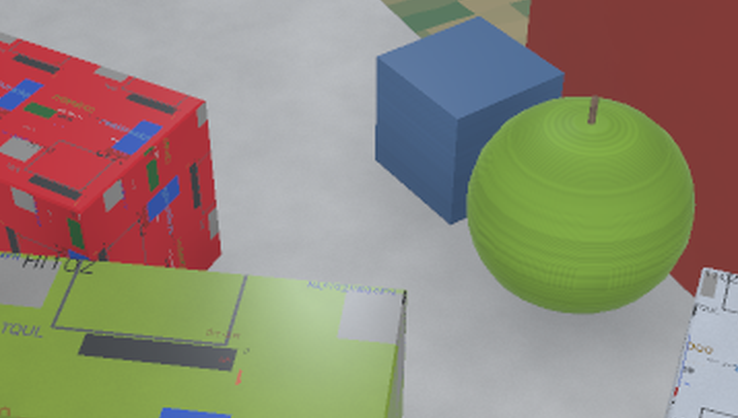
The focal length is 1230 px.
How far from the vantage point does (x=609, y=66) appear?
99.9 cm

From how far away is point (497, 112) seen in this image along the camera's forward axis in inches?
18.69

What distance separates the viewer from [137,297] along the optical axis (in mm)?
354

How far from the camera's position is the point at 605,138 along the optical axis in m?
0.420

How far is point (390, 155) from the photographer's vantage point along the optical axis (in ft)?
1.694

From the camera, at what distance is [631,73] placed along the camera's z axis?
0.975m

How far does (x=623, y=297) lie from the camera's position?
429mm
